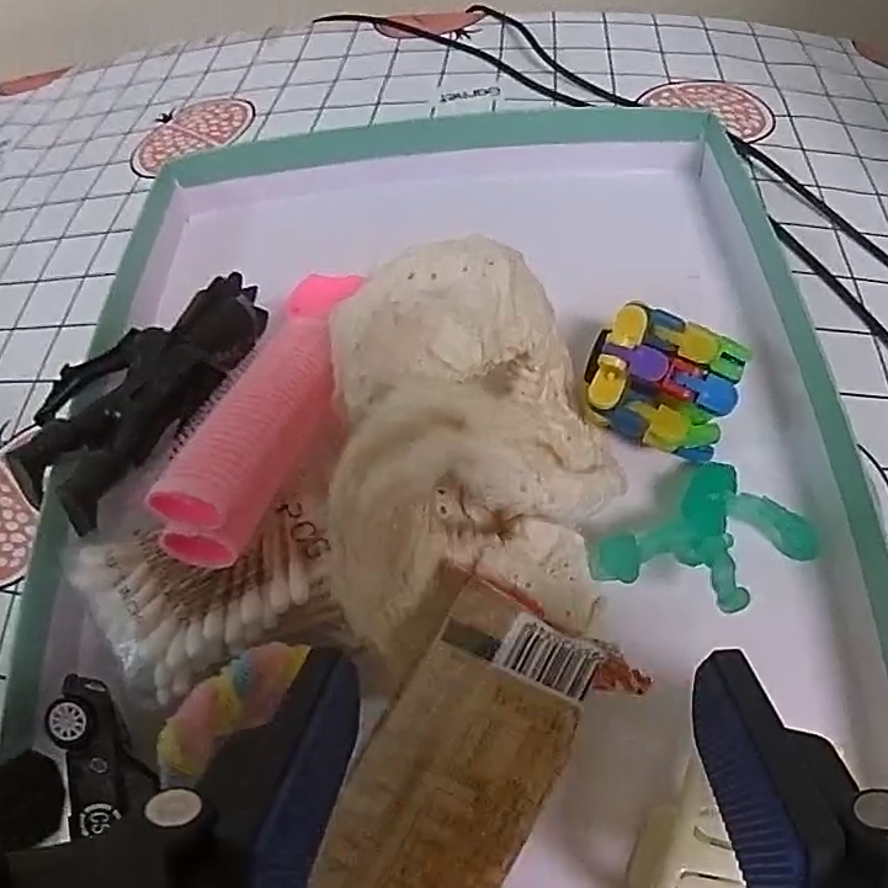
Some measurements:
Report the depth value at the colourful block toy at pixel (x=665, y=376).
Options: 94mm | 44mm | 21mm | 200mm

200mm

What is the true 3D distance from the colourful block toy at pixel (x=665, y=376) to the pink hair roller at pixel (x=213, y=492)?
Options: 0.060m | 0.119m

0.119m

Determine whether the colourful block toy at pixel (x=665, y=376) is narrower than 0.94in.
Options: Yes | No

No

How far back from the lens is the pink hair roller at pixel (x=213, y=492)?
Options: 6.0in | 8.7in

6.0in

